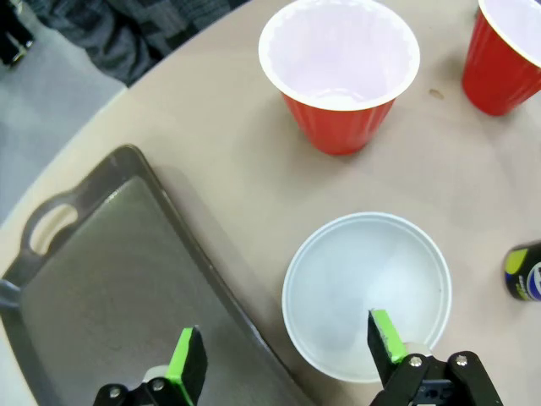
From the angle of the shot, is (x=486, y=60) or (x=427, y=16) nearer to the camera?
(x=486, y=60)

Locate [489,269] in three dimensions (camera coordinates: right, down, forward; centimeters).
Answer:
(18.8, 5.3, 21.2)

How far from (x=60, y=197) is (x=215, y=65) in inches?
8.49

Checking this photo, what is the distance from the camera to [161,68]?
31.3cm

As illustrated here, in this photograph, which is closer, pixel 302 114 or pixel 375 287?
pixel 302 114

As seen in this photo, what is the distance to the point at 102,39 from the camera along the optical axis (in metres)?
0.346

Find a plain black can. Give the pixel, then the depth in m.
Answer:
(524, 271), 0.175 m

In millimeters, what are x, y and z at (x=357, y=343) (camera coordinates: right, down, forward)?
(69, 107, 219)

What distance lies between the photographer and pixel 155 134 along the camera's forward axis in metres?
0.292

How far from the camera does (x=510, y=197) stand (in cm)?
22.0

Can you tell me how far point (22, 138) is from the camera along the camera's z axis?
1454mm

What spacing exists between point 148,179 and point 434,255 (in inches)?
9.80

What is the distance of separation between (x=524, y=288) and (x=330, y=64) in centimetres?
23.9

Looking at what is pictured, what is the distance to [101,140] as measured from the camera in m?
0.305

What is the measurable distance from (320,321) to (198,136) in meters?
0.199

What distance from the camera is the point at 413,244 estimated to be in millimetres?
195

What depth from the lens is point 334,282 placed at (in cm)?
23.4
